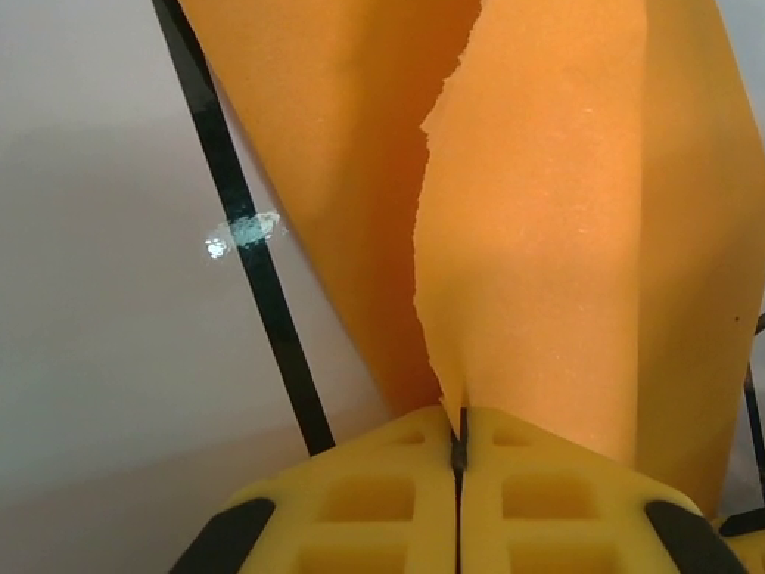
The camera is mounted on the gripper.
Input: Does a move to the right take the gripper away from the paper seen at [572, 161]? Write 1 for yes and 0 for no.
Output: 0
Input: Given the small shiny fleck seen at [242, 230], is the paper seen at [572, 161] left or right of it in the image?
Output: right
Input: After the gripper moves 60 mm in its pointing direction, are the fingertips beyond the point level with the paper seen at [572, 161]? Write 1 for yes and 0 for no.
Output: 1
